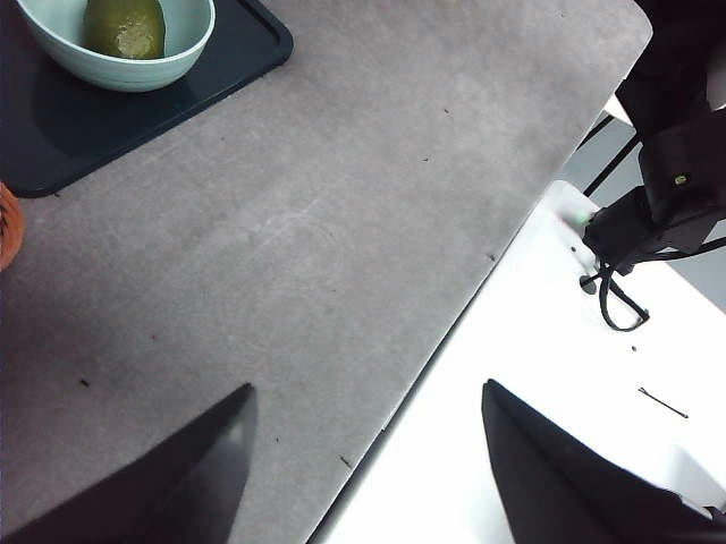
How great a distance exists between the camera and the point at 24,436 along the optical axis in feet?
0.869

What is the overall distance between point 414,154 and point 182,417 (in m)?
0.297

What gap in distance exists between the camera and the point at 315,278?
37.4 cm

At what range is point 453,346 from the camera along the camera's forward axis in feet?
1.311

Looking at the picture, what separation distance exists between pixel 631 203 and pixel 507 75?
219mm

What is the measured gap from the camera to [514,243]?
0.476m

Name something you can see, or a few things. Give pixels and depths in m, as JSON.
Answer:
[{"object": "bowl", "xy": [170, 62], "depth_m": 0.338}]

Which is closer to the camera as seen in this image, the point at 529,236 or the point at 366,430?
the point at 366,430

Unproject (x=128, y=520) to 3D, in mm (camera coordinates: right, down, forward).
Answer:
(-33, 34, 70)

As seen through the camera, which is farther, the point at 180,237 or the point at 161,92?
the point at 161,92

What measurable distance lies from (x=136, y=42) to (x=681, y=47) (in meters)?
1.178

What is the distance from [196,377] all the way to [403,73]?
35.7 cm

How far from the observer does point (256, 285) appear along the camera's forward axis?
353 millimetres

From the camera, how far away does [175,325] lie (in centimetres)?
31.9

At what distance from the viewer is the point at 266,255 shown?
1.198 ft

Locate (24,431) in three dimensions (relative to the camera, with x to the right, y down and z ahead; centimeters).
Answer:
(-17.9, 8.2, 26.6)

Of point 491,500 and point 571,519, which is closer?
point 571,519

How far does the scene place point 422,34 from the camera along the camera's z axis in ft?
1.810
